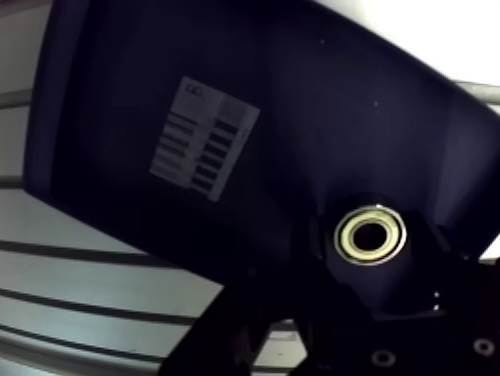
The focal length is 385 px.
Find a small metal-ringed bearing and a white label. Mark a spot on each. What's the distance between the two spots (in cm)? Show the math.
Small metal-ringed bearing: at (370, 235), depth ≈ 18.1 cm
White label: at (203, 138), depth ≈ 16.2 cm
Gap in the image plane ≈ 8.8 cm
Depth gap = 18.1 - 16.2 = 1.9 cm
Straight-line distance = sqrt(gap in the image plane^2 + depth gap^2) = sqrt(8.8^2 + 1.9^2) = 9.0 cm
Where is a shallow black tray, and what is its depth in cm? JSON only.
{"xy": [111, 89], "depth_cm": 15.0}
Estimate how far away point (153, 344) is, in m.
0.245
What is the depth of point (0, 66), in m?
0.147
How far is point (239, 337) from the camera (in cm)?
10.4
